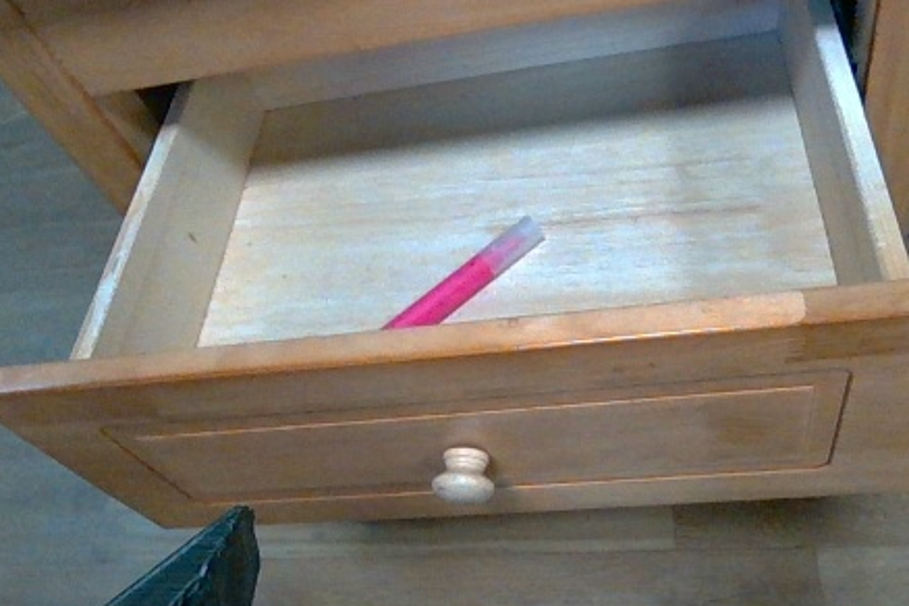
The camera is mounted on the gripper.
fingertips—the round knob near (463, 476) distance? 9 in away.
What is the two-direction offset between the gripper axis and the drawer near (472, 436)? The alignment correction needed for the drawer near (472, 436) in the end effector's frame is 1 in to the left and 5 in down.
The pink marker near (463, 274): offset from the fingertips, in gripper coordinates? Go 1 in to the left, 4 in down and 12 in forward.
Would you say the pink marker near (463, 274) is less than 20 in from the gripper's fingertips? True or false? True
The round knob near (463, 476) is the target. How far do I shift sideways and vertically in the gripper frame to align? To line the gripper up with the round knob near (463, 476) in its own frame, it should move 1 in to the left and 5 in down.
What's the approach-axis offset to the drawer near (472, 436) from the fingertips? Approximately 7 in.
